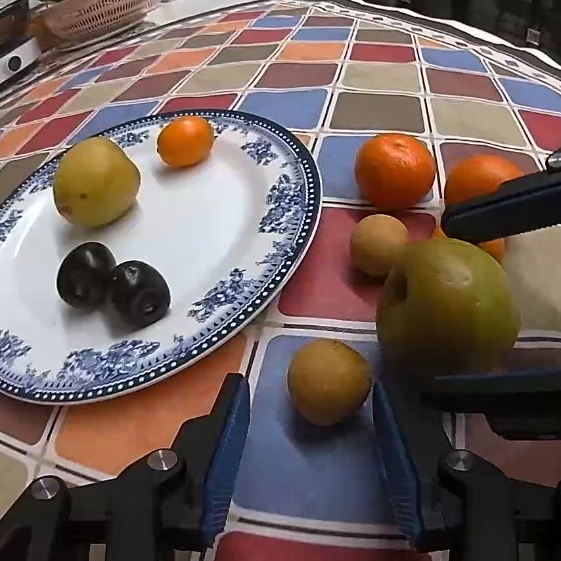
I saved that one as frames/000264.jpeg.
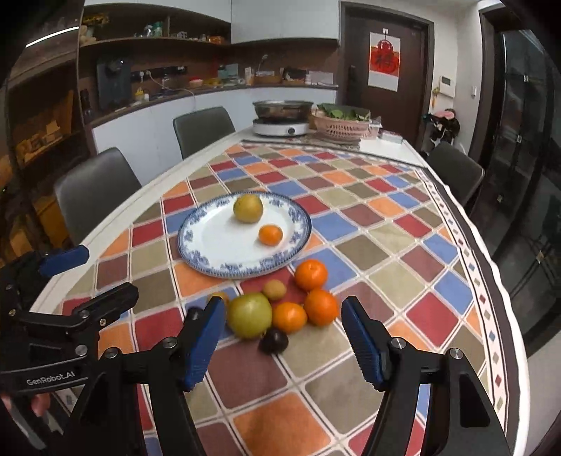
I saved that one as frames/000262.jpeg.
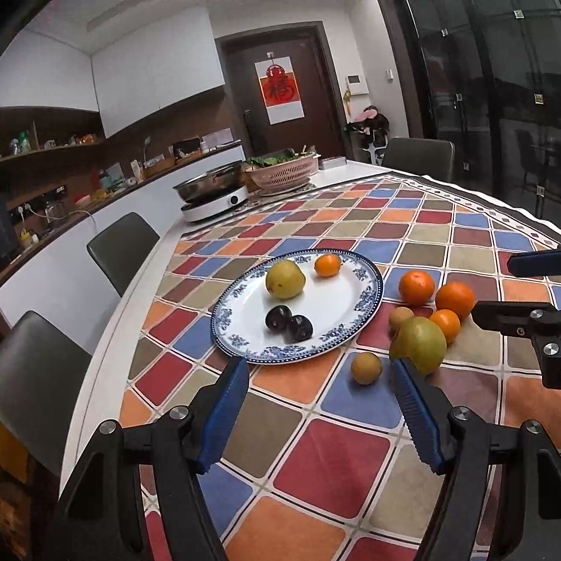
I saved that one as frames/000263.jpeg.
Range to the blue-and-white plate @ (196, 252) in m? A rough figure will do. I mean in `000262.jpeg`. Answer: 0.30 m
